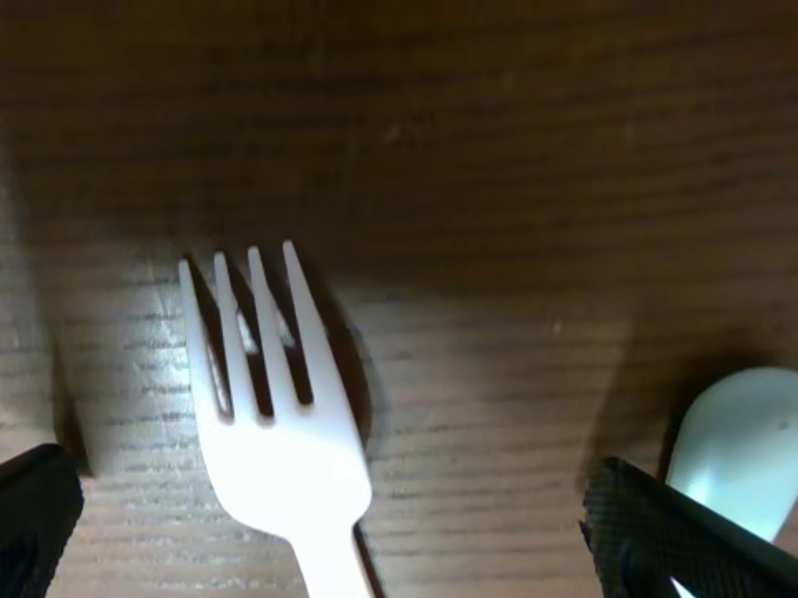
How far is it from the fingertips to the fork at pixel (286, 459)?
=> approx 0.4 in
